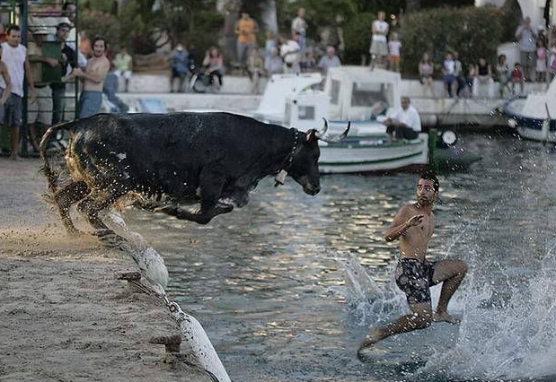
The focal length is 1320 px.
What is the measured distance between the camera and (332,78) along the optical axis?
29.0m

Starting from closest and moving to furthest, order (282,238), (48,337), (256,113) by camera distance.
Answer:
1. (48,337)
2. (282,238)
3. (256,113)

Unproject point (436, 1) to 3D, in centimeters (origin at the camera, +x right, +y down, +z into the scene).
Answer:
(549, -656, 4568)

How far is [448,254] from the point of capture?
52.0 feet

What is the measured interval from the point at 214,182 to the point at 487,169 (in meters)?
14.1

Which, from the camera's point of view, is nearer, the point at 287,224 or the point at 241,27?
the point at 287,224

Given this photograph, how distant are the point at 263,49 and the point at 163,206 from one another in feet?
81.6

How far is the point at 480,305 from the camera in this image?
12.6 metres

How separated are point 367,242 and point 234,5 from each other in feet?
77.7

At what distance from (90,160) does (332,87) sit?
16759mm

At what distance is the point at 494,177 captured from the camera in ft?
81.4

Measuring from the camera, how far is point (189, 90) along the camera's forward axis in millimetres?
34599

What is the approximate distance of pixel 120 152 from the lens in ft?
41.1

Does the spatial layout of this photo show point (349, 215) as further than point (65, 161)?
Yes

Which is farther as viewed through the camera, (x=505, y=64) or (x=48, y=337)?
(x=505, y=64)

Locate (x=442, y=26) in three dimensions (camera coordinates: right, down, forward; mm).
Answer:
(4755, -4768, 38275)

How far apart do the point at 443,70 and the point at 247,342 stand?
2636cm

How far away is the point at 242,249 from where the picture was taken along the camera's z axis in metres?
16.3

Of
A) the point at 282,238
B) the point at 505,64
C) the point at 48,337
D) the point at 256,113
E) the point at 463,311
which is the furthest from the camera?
the point at 505,64

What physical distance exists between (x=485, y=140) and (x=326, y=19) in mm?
11824

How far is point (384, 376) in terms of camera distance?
1044 centimetres

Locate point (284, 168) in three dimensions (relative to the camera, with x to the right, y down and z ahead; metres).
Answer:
(0.06, -0.23, 13.03)

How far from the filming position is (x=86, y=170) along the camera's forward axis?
12.7 meters
